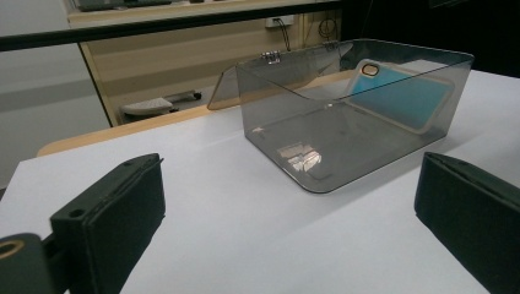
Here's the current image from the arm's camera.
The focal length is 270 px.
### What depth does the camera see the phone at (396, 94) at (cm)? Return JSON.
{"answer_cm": 24.1}

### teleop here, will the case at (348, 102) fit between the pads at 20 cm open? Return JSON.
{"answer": false}

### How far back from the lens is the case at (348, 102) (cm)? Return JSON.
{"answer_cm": 21.5}

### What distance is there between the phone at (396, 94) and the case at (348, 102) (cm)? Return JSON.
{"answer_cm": 6.0}

